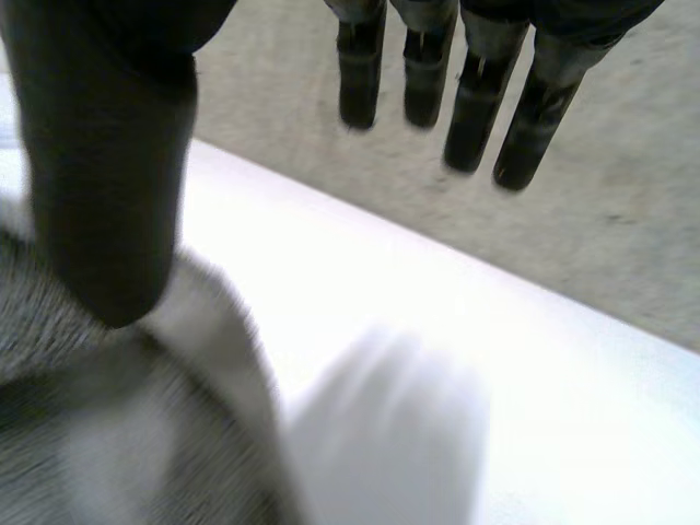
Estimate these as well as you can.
Question: The spot at pixel (688, 203) vs the spot at pixel (310, 129): is the first one farther from the camera?
A. No
B. Yes
Answer: A

Question: The spot at pixel (622, 72) is how far from the camera?
A. 86.2 cm
B. 44.8 cm
Answer: B

Question: Measure the spot at pixel (592, 331) to the spot at pixel (688, 203), straight line.
A. 16.8 cm
B. 33.6 cm
C. 67.2 cm
D. 8.4 cm
Answer: A

Question: Say whether the spot at pixel (592, 331) is located less than 98 cm from the camera that shot this.
A. No
B. Yes
Answer: B

Question: So how far away from us is the spot at pixel (244, 56) in this picture?
A. 16.9 cm
B. 32.7 cm
C. 8.7 cm
D. 63.5 cm
Answer: D

Question: What's the z-distance of the spot at pixel (337, 80) from the camera?
A. 36.0 cm
B. 58.3 cm
C. 22.2 cm
D. 94.6 cm
Answer: B

Question: Give the depth of the spot at pixel (447, 261) relative to the camera.
A. 53.8 cm
B. 37.0 cm
Answer: A

